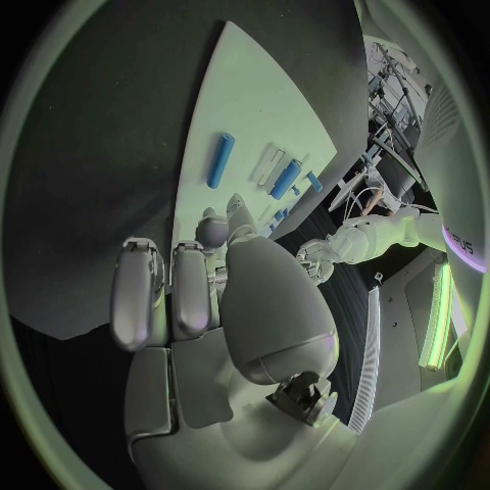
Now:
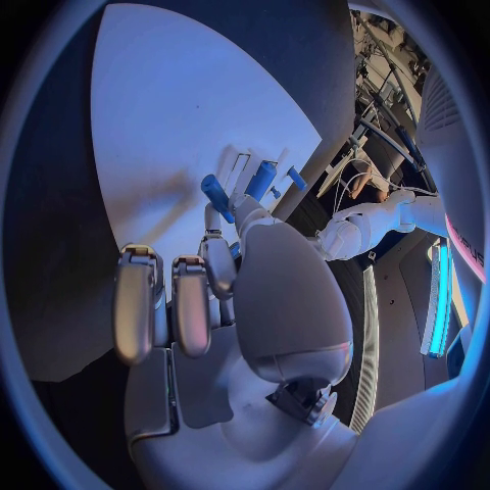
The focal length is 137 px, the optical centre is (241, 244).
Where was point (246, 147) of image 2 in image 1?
[282, 145]
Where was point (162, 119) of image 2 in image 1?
[239, 111]
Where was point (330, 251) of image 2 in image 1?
[339, 252]
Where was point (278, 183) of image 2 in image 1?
[298, 183]
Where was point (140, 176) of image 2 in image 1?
[213, 144]
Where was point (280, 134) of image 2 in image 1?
[305, 141]
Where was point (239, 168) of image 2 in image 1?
[275, 161]
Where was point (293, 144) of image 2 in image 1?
[313, 151]
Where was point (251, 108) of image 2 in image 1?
[289, 118]
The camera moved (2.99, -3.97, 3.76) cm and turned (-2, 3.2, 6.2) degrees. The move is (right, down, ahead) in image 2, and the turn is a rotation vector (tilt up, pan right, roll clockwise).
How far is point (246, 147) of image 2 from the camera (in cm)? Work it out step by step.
In image 1: (282, 145)
Lens distortion: too large to triangulate
Estimated depth ~ 13.5 cm
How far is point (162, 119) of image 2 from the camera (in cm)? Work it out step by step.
In image 1: (239, 111)
Lens distortion: too large to triangulate
Estimated depth ~ 6.3 cm
